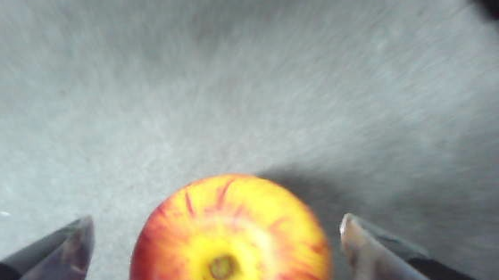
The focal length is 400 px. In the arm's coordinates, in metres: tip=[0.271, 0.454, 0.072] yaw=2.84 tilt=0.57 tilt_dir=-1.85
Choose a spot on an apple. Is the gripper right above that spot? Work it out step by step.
Apple: at (229, 265)
Where the gripper would land: (220, 226)
Gap right in the image ~ 0.003 m
Gap up in the image ~ -0.012 m
Image right, in the arm's axes = (cos(yaw), sin(yaw)) = (cos(2.84), sin(2.84)) = (-0.955, 0.297)
Image up, in the arm's axes = (-sin(yaw), cos(yaw)) = (-0.297, -0.955)
Move = gap right * image right + gap up * image up = 0.003 * (-0.955, 0.297) + (-0.012) * (-0.297, -0.955) = (0.001, 0.012) m
Target = tip + move = (0.271, 0.454) + (0.001, 0.012) = (0.272, 0.466) m
Distance to move = sqrt(0.001**2 + 0.012**2) = 0.012 m
Lined up (within 0.02 m)? 0.012 < 0.02, so yes
